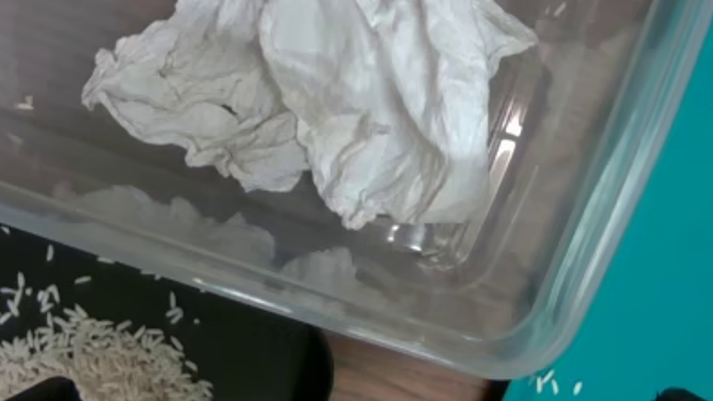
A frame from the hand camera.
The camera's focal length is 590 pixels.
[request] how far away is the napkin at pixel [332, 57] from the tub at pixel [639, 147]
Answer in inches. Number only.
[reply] 4.3
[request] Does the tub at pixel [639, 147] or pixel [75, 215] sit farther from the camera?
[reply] pixel [75, 215]
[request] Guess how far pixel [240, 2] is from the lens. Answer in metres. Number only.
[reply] 0.216
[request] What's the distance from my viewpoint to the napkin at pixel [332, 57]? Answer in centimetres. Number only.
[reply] 21.1
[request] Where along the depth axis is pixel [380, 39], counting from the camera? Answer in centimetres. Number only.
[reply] 20.8
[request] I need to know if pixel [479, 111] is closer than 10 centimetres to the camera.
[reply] no
